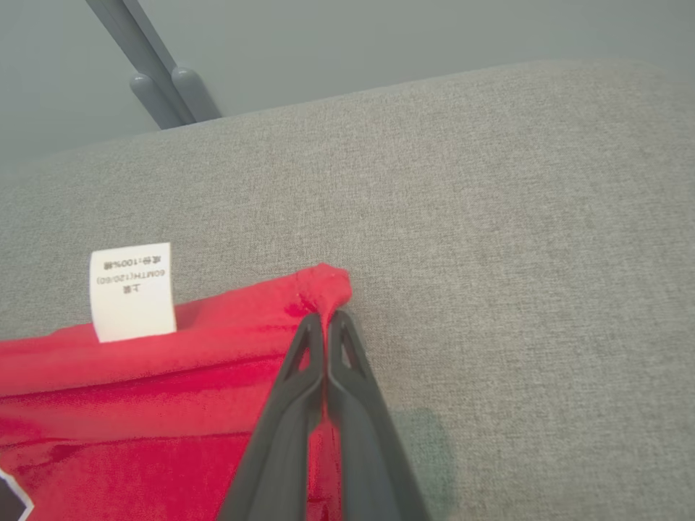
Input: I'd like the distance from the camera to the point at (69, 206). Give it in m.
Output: 0.237 metres
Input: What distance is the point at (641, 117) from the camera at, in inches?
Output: 8.5 inches
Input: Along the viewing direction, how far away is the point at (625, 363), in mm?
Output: 148 millimetres
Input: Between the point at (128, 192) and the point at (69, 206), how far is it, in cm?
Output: 4.7 centimetres
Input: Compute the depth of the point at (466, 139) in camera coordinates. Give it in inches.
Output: 8.7 inches
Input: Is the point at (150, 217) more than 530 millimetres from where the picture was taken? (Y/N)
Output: N
